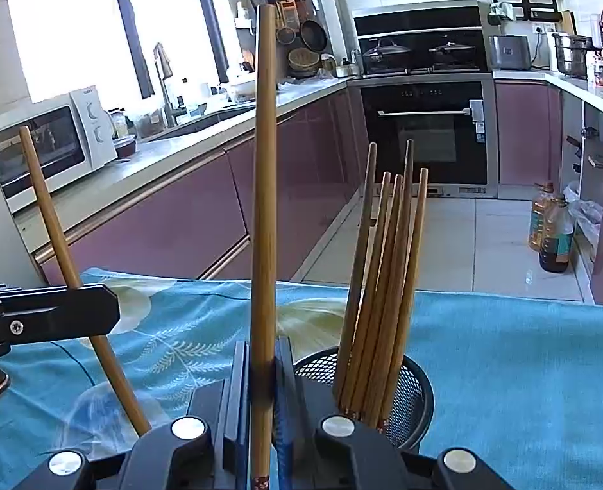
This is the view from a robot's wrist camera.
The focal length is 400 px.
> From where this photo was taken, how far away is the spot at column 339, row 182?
2240 mm
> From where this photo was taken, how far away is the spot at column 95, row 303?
128 mm
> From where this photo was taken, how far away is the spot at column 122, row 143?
1130 mm
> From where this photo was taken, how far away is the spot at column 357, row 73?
2543 mm
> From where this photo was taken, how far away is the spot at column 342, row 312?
384 mm
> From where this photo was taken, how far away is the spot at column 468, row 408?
265 mm
